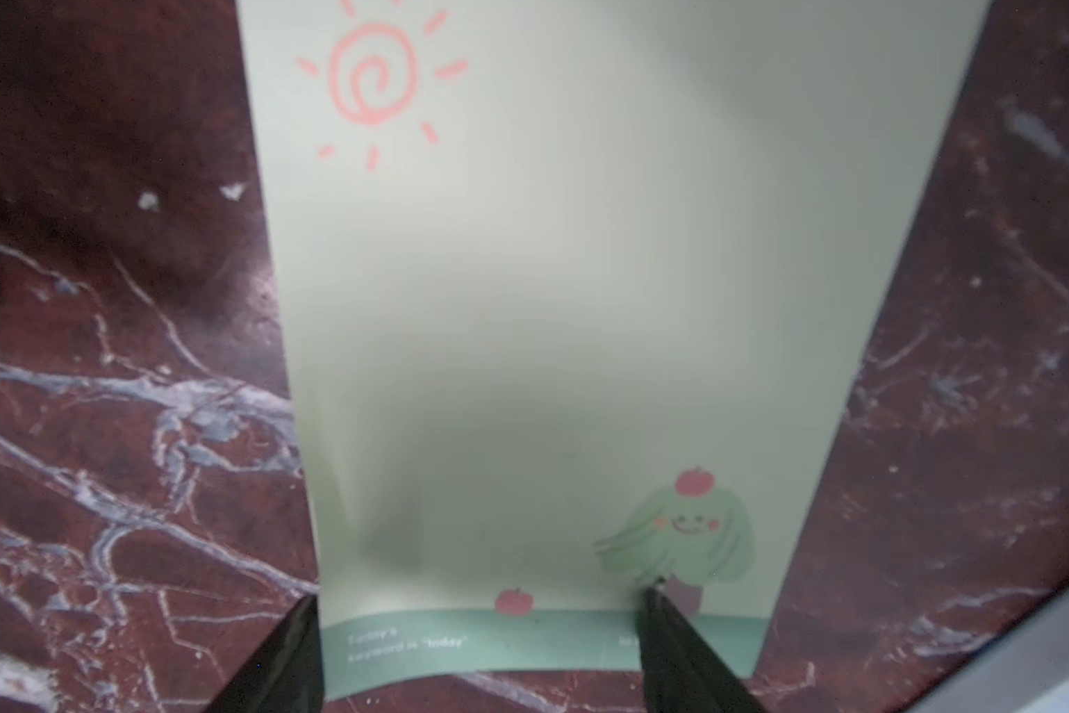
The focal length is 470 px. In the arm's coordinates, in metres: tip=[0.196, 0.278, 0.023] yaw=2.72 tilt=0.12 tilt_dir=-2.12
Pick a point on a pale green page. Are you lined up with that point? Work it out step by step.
Pale green page: at (460, 69)
Spot straight below the gripper: (482, 612)
Error right in the image ≈ -0.004 m
Error up in the image ≈ 0.091 m
Image right, in the arm's axes = (cos(yaw), sin(yaw)) = (cos(2.72), sin(2.72)) = (-0.912, 0.409)
Image up, in the arm's axes = (-sin(yaw), cos(yaw)) = (-0.409, -0.912)
Move = error right × image right + error up × image up = -0.004 × (-0.912, 0.409) + 0.091 × (-0.409, -0.912) = (-0.034, -0.085) m
Goal = tip + move = (0.196, 0.278) + (-0.034, -0.085) = (0.162, 0.193) m
Length of the move = √((-0.034)² + (-0.085)²) = 0.092 m
Lined up (within 0.02 m)? 0.092 ≥ 0.02, so no
